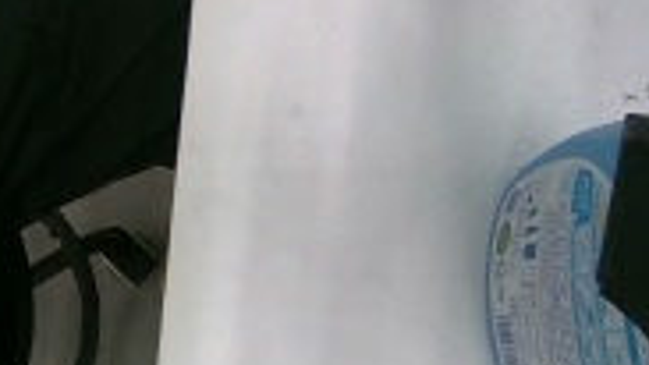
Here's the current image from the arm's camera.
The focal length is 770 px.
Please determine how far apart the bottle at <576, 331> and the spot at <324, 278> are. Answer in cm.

9.0 centimeters

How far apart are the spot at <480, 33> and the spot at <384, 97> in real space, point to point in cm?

4.2 centimeters

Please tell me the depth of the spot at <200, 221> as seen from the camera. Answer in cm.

26.5 centimeters

